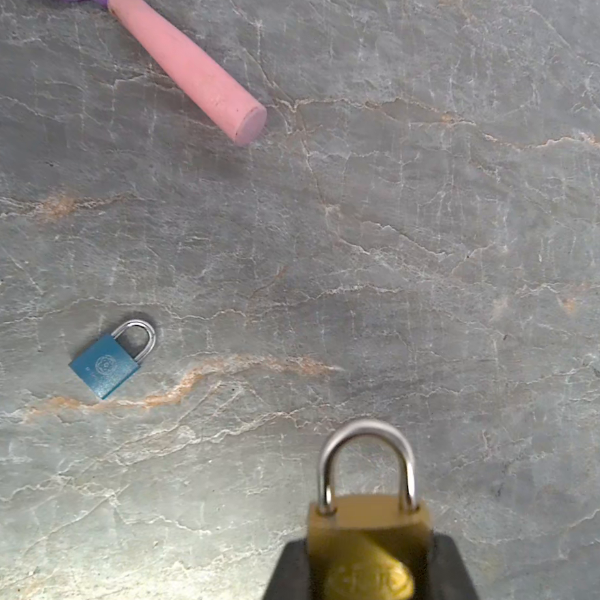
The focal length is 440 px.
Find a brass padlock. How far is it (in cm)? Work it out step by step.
Pixel: (370, 533)
Opposite edges: (308, 528), (431, 528)
Size in pixels = 431 − 308 = 123 px
Real size ≈ 2.4 cm
Depth = focal length × real size ÷ size in pixels = 440 × 2.4 ÷ 123 = 8.6 cm
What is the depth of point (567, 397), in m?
0.380
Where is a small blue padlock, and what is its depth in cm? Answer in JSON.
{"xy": [105, 365], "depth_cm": 23.5}
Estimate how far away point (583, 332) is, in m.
0.392
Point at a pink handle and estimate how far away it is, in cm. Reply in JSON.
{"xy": [200, 77], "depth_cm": 24.3}
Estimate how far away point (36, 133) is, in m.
0.237
